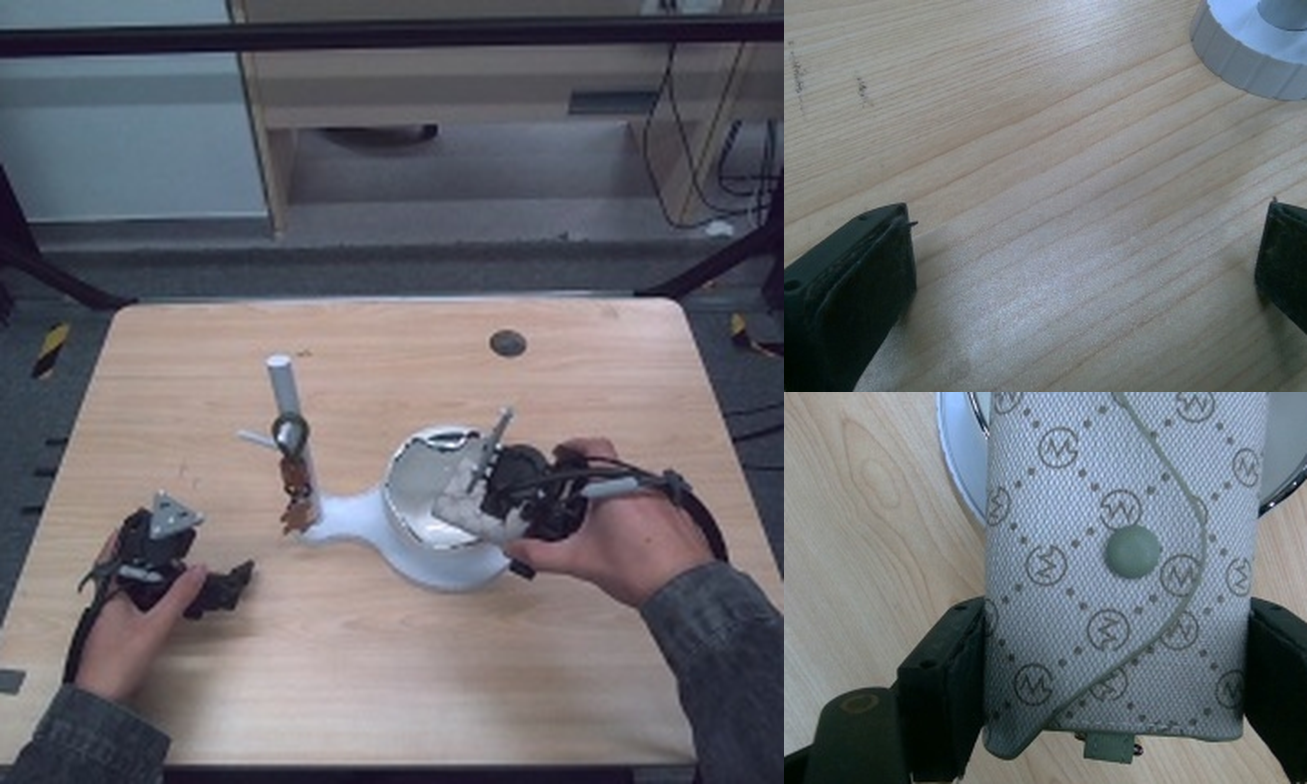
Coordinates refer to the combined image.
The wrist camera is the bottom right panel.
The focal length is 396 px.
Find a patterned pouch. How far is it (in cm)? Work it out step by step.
Location: (1122, 550)
Opposite edges: (989, 566), (1249, 571)
Apparent size = √((1249 − 989)² + (571 − 566)²) = 260 px
True size ≈ 5.4 cm
Depth = focal length × true size ÷ apparent size = 396 × 5.4 ÷ 260 = 8.2 cm
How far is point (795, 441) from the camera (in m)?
0.180
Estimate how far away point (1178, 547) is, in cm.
7.9
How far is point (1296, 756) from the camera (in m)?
0.071
